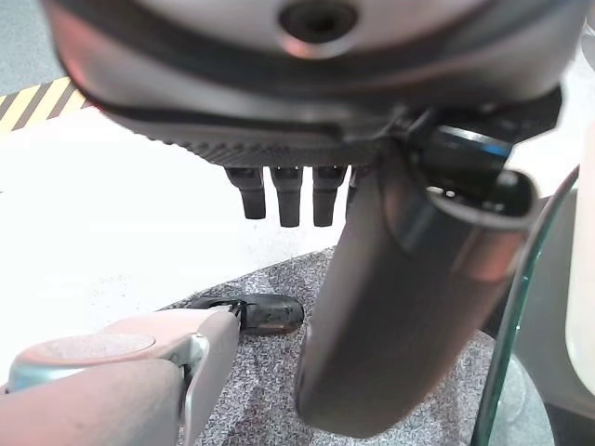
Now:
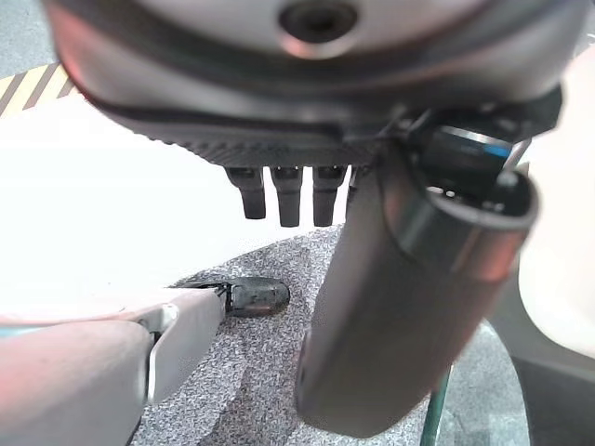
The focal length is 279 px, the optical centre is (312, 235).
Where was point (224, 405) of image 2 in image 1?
[233, 427]
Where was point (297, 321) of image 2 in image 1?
hidden
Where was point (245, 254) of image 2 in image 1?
[260, 269]
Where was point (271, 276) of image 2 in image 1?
[286, 293]
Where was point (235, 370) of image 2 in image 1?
[245, 390]
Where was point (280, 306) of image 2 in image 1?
[293, 325]
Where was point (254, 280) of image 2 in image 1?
[268, 297]
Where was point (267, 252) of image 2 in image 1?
[282, 268]
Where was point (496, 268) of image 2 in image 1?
on the gripper
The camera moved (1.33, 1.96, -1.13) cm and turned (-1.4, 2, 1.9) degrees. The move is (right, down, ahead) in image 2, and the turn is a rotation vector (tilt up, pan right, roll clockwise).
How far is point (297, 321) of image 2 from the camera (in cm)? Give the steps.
Match in image 1: hidden, so can't triangulate
Depth by eye ≈ 51.7 cm
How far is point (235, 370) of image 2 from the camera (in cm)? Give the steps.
Match in image 1: (245, 390)
Lens distortion: small
With the camera's turn undone = (245, 390) rotated by (1.4, -2, -1.9) degrees = (241, 385)
Disparity in y = 385 - 370 = 15 px
Pixels from centre = 385 - 235 = 150 px
Depth = (focal length * move down - pixels from centre * move ahead) / disparity = (279 * 1.96 - 150 * (-1.13)) / 15 = (546.84 - (-169.5)) / 15 = 716.34 / 15 = 47.8 cm
